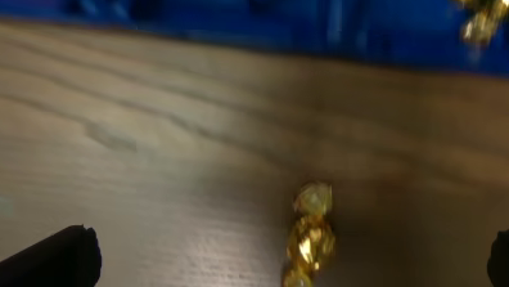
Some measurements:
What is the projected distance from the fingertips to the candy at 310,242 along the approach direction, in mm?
70 mm.
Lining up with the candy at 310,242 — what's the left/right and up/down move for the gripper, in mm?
Right by 4 mm, down by 80 mm.
